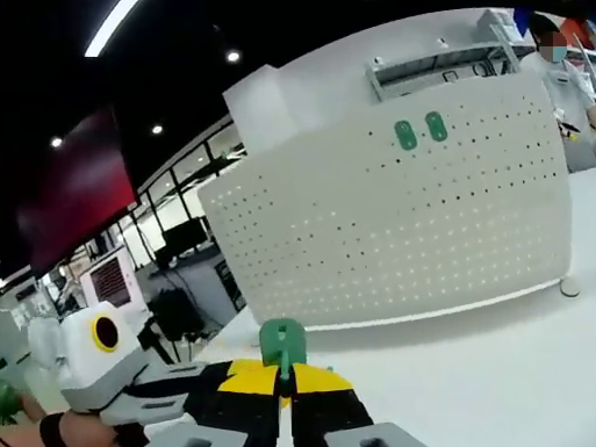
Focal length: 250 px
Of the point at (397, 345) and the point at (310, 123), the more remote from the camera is the point at (310, 123).
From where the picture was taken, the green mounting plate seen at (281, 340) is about 12.0 centimetres away.
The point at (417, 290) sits 38.5 centimetres from the camera.
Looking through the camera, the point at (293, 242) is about 45.3 centimetres away.
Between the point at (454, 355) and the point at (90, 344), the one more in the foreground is the point at (90, 344).
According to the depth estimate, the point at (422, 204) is 34.6 centimetres from the camera.
